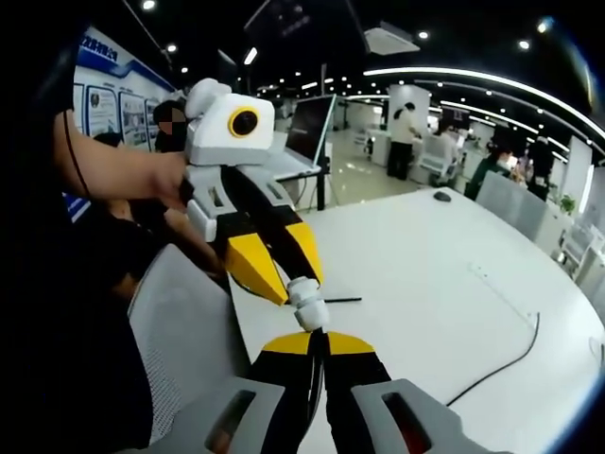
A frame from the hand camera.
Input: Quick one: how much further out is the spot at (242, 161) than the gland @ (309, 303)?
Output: 2.2 inches
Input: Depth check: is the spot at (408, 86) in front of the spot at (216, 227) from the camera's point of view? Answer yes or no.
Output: no
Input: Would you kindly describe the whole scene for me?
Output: In the foreground, two grippers with yellow and black fingers come together around a small white part over a white table, and a person's arm reaches in from the left to hold one of them. A thin black cable lies on the table, and a mesh-backed chair stands beside it. Behind them is a large office with desks, several people, a dark ceiling and bright strip lights.
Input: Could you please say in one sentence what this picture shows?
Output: Two grippers with yellow and black fingers meet at a small white part above a white table in an open-plan office.
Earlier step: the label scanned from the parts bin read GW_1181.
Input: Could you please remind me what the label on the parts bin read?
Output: The label on the parts bin read GW_1181.
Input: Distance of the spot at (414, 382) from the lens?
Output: 8.8 inches
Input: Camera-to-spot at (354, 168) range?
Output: 150.5 inches
